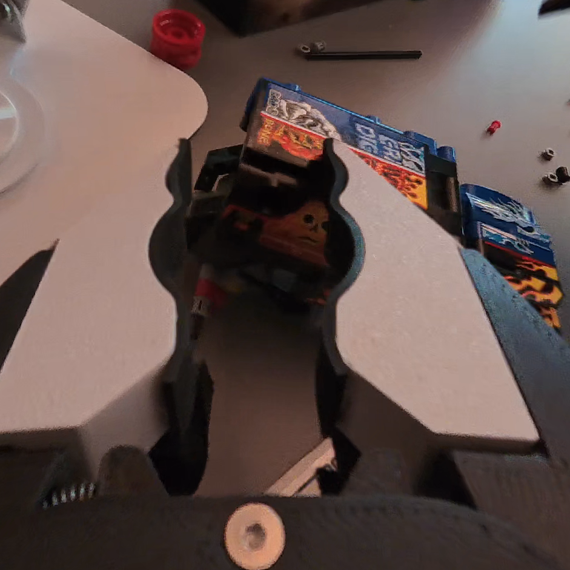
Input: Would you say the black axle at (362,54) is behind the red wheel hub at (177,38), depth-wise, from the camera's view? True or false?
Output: True.
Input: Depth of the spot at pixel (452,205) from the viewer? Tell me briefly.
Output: Around 16.3 cm.
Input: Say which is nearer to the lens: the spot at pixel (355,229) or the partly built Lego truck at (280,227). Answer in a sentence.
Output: It looks like the spot at pixel (355,229) is nearer.
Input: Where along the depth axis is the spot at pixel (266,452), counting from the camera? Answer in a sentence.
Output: It's 19.9 cm away.
